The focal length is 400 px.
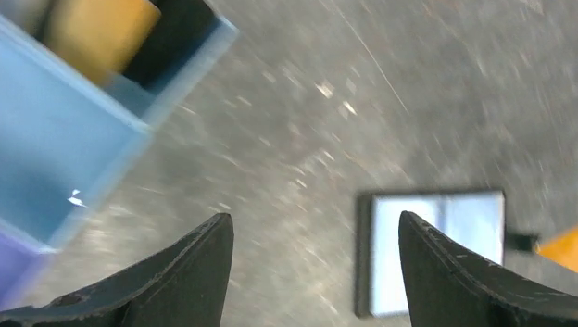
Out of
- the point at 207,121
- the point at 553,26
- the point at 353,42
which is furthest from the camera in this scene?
the point at 553,26

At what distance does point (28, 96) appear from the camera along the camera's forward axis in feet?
0.831

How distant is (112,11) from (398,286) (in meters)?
0.283

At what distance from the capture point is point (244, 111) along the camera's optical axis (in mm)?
297

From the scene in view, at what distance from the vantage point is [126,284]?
85mm

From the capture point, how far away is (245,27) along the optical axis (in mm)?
296

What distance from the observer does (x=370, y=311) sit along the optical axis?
32.4 centimetres

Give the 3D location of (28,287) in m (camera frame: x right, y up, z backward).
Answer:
(-0.162, -0.077, -0.259)

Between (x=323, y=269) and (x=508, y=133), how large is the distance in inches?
8.89

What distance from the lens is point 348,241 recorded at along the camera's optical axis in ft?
1.064

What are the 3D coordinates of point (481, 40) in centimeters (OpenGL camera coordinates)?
(18.0, 11.5, -36.3)

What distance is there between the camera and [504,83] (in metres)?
0.372

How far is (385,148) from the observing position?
0.333m

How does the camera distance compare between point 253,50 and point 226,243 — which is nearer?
point 226,243

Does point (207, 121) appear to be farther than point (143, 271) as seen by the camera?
Yes

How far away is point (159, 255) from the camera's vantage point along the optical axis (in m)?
0.106

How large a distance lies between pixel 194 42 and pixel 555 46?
36.8cm

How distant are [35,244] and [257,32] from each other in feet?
0.639

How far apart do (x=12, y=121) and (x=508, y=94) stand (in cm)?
39.9

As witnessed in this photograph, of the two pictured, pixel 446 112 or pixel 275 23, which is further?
pixel 446 112

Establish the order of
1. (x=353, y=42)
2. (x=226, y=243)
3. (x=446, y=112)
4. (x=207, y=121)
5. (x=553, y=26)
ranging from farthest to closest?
(x=553, y=26) > (x=446, y=112) > (x=353, y=42) > (x=207, y=121) > (x=226, y=243)

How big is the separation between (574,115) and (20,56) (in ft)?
1.603

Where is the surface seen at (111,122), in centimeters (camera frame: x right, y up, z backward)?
(-11.4, 2.6, -26.7)
